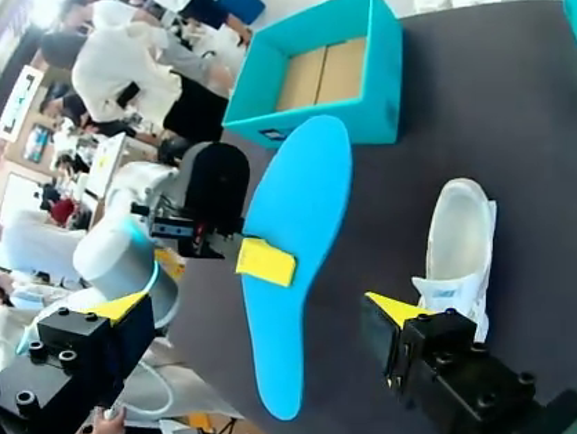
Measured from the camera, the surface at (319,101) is 0.644 m away.
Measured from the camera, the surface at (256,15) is 2.685 m away.
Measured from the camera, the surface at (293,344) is 0.199 m away.
